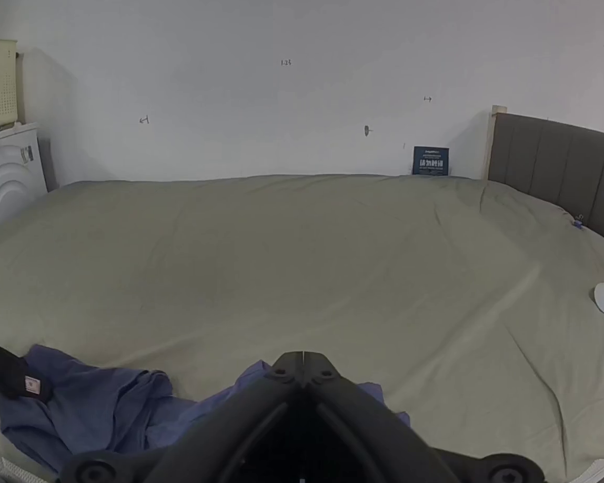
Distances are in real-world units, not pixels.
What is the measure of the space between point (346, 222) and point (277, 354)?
432 millimetres

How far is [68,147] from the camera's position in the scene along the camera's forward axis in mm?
1170

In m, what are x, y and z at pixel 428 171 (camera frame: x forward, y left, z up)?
(1.261, -0.575, 0.314)

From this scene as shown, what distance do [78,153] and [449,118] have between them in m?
1.794

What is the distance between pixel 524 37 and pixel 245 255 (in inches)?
63.39

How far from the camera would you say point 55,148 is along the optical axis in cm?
116.6

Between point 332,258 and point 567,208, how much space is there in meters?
0.784

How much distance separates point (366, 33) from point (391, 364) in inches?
47.52

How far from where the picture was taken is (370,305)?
0.448m

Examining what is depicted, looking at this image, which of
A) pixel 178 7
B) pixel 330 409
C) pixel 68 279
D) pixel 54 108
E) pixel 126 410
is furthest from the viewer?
pixel 54 108

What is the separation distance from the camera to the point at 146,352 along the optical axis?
0.349 m

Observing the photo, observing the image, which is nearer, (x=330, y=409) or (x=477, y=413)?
(x=330, y=409)

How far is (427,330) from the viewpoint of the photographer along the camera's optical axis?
39.3cm

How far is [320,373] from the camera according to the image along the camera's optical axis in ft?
0.299

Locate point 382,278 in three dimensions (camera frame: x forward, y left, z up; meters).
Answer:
(0.509, -0.140, -0.066)

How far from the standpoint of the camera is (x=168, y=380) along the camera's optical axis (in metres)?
0.295

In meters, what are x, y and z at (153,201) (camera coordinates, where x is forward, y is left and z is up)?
(0.902, 0.488, 0.128)

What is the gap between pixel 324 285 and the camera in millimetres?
494

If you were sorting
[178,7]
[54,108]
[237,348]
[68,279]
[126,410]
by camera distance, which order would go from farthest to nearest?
[54,108], [178,7], [68,279], [237,348], [126,410]

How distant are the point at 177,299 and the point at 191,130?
3.138 feet

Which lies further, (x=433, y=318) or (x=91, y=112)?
(x=91, y=112)

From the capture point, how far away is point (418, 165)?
125.0 cm
